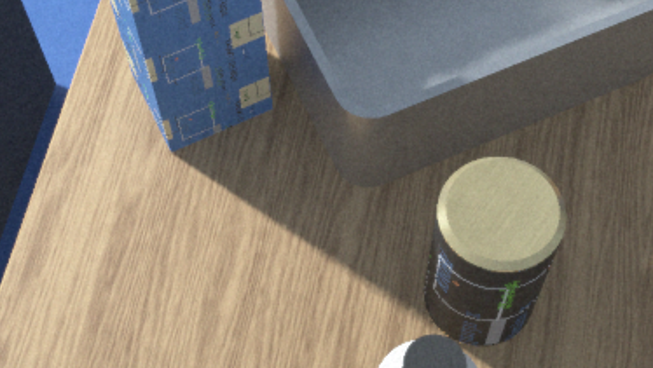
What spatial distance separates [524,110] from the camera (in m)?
0.746

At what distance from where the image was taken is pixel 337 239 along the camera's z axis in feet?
2.402

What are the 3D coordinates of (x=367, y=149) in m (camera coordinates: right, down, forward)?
(0.024, -0.021, 0.704)

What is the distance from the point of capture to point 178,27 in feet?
2.143

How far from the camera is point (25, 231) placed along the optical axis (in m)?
0.738

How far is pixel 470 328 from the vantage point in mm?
671

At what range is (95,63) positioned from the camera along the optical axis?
2.609 feet

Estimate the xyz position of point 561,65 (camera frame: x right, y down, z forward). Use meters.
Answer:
(0.141, -0.071, 0.713)

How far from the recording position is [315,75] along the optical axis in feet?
2.321

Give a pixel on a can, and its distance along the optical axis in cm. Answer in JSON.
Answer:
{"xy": [491, 250], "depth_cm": 59.4}

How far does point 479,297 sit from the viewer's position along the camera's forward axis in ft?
2.060
